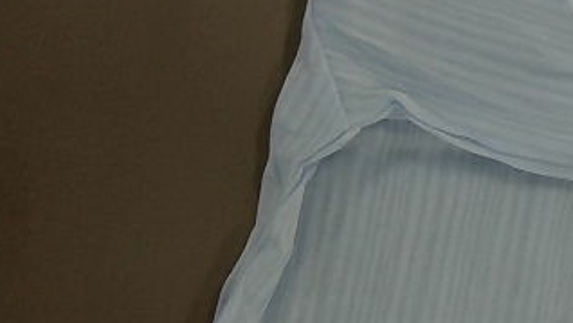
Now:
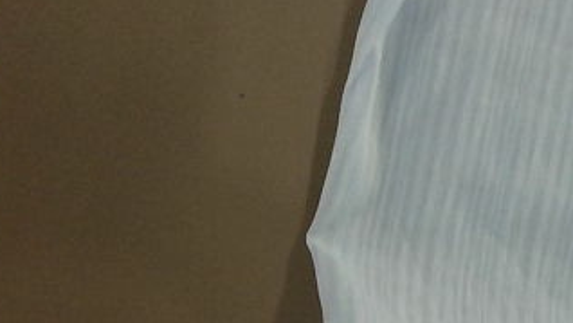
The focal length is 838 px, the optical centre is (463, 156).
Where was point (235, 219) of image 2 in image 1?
out of view
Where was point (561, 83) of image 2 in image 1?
out of view
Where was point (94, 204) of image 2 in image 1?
out of view
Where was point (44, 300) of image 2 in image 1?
out of view
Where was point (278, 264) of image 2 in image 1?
out of view
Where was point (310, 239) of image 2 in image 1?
out of view
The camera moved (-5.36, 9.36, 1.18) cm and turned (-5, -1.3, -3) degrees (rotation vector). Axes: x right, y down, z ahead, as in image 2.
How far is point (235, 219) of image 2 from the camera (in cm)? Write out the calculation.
In image 1: out of view, so can't triangulate
Estimated depth ≈ 26.5 cm
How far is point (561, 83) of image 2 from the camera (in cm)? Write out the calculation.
In image 1: out of view, so can't triangulate
Estimated depth ≈ 28.5 cm
